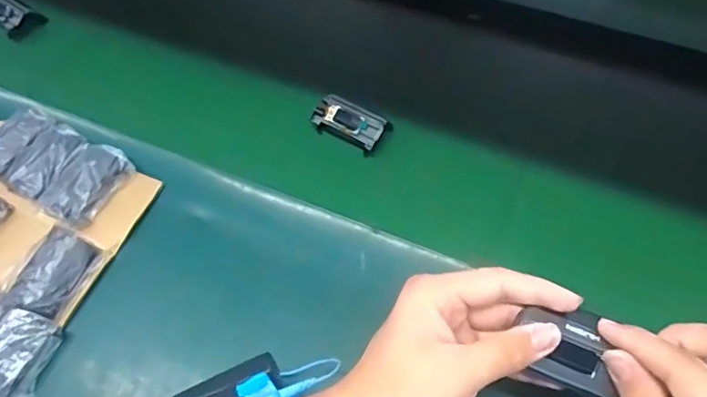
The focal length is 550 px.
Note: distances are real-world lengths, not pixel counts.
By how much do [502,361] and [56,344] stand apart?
13.53 inches

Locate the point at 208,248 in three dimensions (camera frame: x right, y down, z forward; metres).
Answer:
(-0.125, 0.043, 0.473)

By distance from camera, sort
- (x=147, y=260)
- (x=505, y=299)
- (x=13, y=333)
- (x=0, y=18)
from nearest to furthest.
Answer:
(x=505, y=299), (x=13, y=333), (x=147, y=260), (x=0, y=18)

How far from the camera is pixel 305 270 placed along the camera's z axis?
45.5 cm

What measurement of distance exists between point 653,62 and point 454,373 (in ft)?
1.949

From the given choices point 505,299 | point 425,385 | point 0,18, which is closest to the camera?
point 425,385

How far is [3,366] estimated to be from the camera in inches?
15.91

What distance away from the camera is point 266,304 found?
0.443m

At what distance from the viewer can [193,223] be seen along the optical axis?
0.484m

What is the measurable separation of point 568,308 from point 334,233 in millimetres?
208

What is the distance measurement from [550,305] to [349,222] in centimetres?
19.8

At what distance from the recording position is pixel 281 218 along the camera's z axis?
478mm

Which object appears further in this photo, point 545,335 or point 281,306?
point 281,306

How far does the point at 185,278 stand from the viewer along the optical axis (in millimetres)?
461

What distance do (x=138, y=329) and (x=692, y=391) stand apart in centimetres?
38.5

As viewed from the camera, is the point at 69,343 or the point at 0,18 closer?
the point at 69,343

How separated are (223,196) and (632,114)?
551 mm

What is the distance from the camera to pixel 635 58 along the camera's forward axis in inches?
28.36

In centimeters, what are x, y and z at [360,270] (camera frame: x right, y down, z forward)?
(0.6, 6.0, 45.4)

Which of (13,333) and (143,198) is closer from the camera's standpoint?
(13,333)

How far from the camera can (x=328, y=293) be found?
448mm

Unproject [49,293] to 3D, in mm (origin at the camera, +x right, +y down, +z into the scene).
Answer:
(-241, 76, 435)

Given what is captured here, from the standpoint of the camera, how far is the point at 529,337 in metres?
0.309
